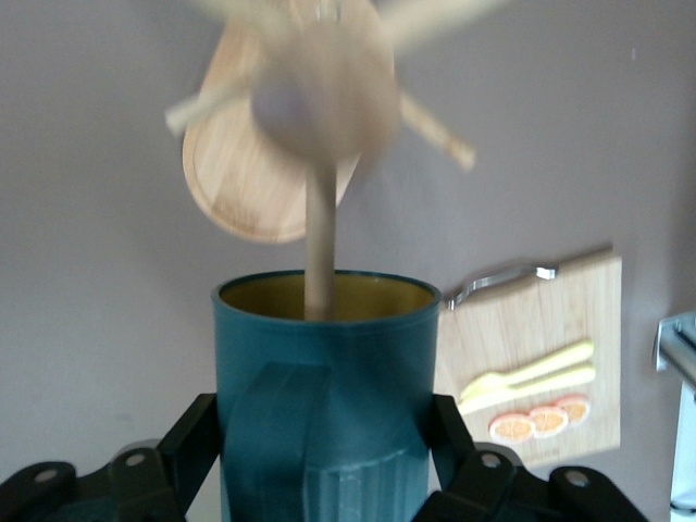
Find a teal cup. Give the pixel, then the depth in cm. (327, 404), 11.0 cm
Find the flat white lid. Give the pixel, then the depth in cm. I don't see any flat white lid in this image.
